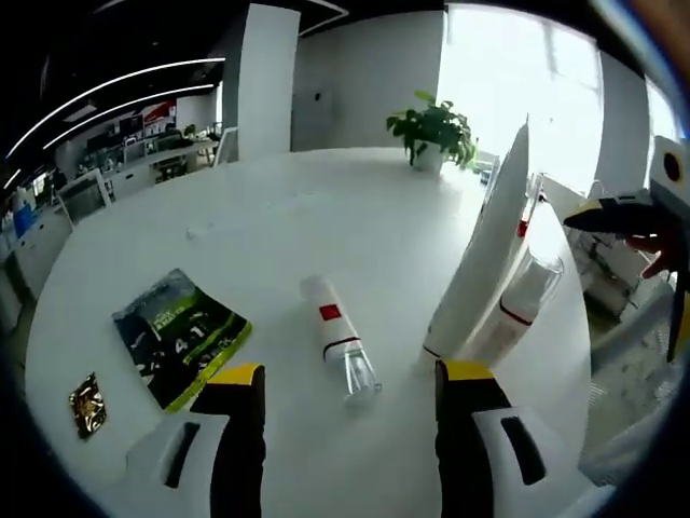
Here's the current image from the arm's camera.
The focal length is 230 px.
Operator: Locate a round white worktop with one point.
Robot: <268, 216>
Operator: Tell me the distance between the surface at <385, 196> and the tall white tube at <481, 250>. Roughly is fine.
Robot: around 440 millimeters
